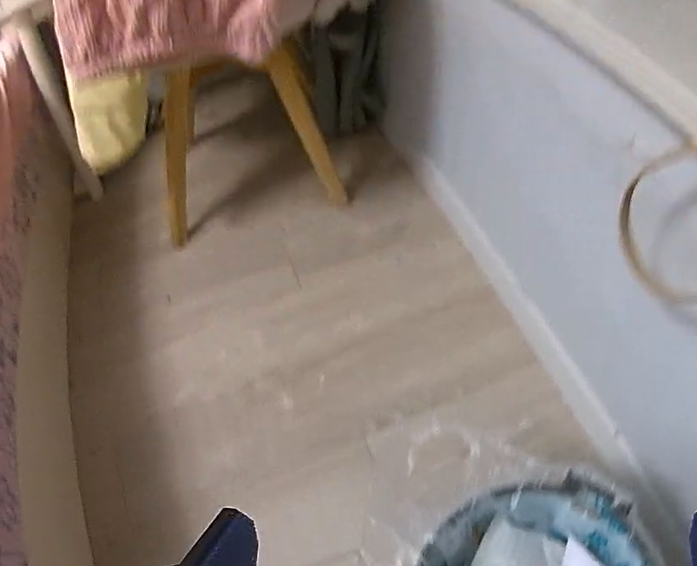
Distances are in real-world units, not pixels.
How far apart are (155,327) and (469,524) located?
780 mm

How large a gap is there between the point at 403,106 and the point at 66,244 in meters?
0.871

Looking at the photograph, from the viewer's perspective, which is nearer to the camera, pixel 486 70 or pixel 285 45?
pixel 486 70

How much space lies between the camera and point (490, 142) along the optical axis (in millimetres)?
821

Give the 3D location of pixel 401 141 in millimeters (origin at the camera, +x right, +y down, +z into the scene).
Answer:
(117, -345, 1267)

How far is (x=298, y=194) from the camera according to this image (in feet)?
4.003

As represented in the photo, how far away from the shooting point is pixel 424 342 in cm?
93.5

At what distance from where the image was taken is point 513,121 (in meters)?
0.731

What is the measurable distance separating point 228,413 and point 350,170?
0.634m

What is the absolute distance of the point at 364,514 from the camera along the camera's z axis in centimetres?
75.9

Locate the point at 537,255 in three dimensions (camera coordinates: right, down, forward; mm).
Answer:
(290, -47, 795)

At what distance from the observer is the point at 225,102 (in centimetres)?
152.9

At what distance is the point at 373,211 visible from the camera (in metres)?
1.154

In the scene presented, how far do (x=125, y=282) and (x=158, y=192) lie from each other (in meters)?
0.286

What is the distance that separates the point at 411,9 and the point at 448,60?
0.574ft

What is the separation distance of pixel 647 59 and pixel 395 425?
0.653 m

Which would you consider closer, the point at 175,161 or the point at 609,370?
the point at 609,370

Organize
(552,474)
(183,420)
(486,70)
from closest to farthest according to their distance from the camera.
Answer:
1. (552,474)
2. (486,70)
3. (183,420)

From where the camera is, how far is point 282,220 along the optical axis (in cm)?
117.4

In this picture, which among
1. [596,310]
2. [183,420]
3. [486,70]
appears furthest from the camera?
[183,420]

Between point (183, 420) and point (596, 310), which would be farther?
point (183, 420)

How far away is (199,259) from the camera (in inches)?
44.57

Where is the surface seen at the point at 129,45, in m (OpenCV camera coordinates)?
(-0.292, -0.305, 0.598)
